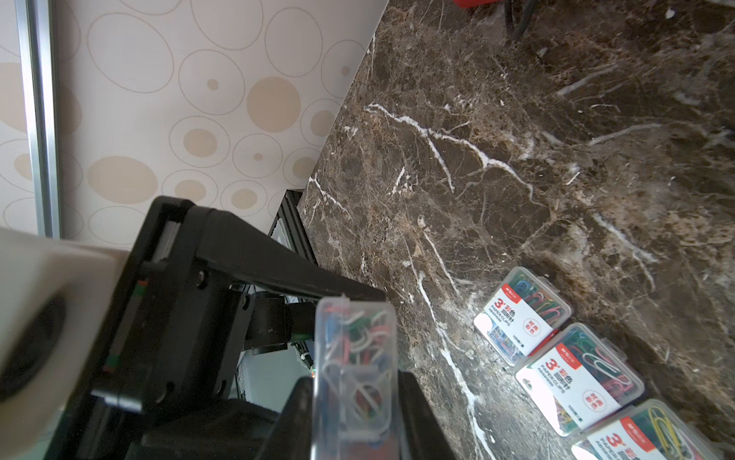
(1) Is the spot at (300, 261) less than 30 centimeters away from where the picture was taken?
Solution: Yes
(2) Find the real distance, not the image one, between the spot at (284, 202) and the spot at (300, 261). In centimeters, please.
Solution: About 61.6 centimeters, straight-line.
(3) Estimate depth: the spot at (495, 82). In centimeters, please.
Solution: It's roughly 31.2 centimeters from the lens.
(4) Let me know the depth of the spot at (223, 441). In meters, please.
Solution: Looks like 0.097 meters.
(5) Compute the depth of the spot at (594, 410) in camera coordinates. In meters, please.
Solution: Maybe 0.211 meters.
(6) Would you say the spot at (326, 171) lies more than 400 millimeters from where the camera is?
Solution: Yes
